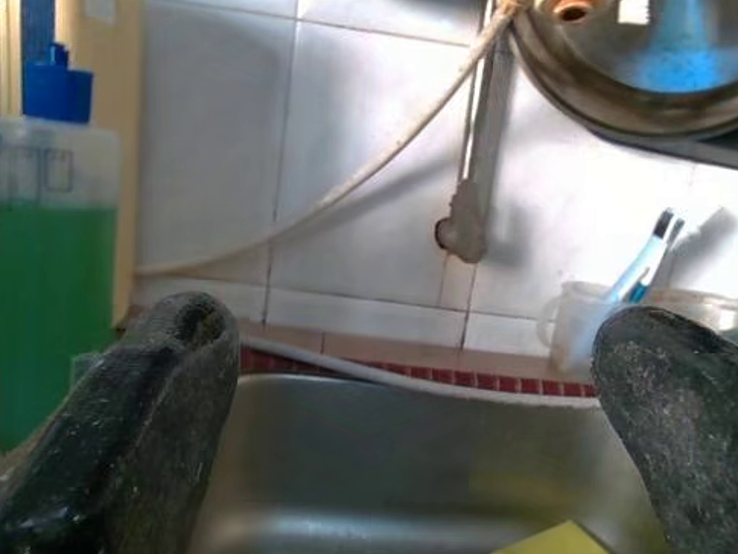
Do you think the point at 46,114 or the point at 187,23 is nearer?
the point at 46,114

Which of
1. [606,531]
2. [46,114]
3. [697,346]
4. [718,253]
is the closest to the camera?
[697,346]

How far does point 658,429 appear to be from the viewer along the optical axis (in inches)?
3.34

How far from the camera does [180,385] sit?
0.08 metres

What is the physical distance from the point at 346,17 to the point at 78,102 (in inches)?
11.35

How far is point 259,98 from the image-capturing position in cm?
53.2

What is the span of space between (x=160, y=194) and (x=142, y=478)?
1.680ft

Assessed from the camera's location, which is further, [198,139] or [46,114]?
[198,139]

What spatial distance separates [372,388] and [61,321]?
261 mm

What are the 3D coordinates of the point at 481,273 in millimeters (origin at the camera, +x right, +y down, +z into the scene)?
(107, -4, 580)

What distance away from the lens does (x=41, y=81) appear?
0.950 feet

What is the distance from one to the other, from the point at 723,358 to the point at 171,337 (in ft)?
0.23

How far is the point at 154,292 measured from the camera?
0.56 meters

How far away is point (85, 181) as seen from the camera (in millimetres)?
295

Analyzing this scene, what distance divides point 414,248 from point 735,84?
29.0 cm

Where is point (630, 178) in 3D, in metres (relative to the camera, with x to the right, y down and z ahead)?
(0.244, -0.092, 0.566)

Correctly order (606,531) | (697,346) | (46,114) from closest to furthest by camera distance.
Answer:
(697,346), (46,114), (606,531)

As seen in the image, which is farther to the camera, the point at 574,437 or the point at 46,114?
the point at 574,437

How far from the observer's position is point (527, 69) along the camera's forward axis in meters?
0.53

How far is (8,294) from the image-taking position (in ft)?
0.98

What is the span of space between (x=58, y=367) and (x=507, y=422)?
350 millimetres

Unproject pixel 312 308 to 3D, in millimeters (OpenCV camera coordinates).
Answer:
(-53, 29, 576)

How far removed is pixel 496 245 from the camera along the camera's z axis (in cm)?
57.4
